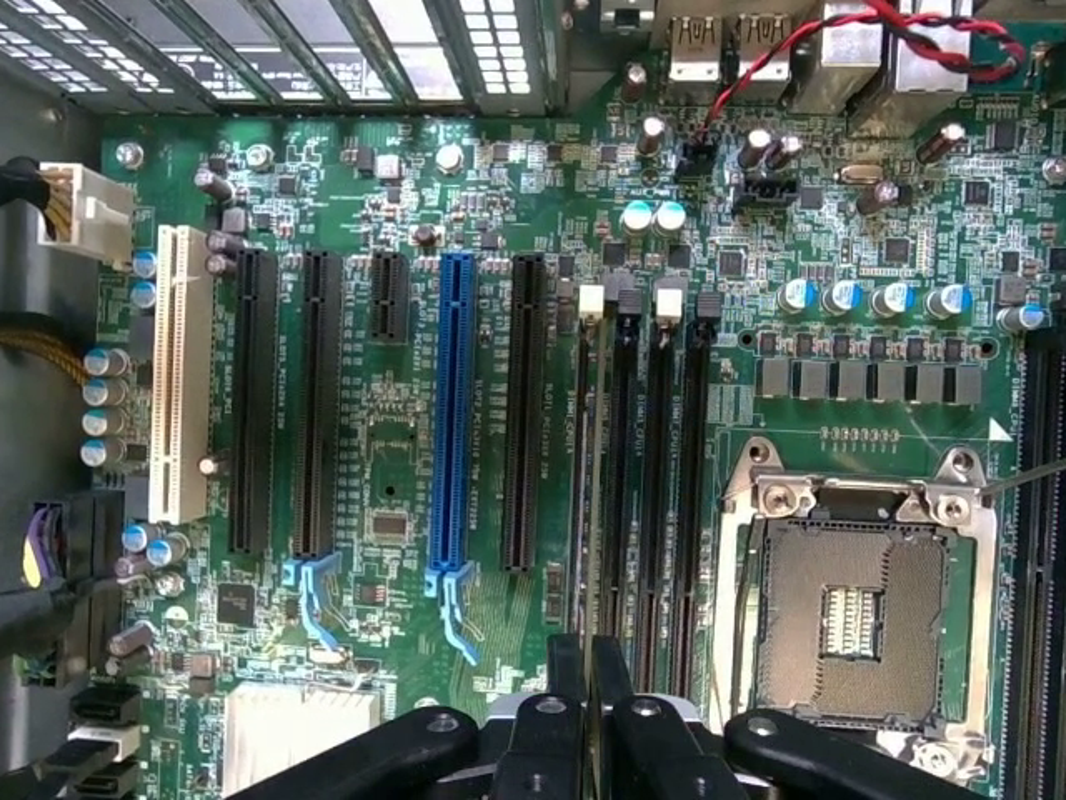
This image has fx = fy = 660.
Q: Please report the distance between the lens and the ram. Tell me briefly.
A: The depth is 7.5 inches.
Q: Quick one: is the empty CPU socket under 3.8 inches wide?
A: yep
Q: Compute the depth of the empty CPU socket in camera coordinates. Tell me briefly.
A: Close to 7.3 inches.
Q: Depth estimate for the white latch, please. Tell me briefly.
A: Approximately 6.8 inches.
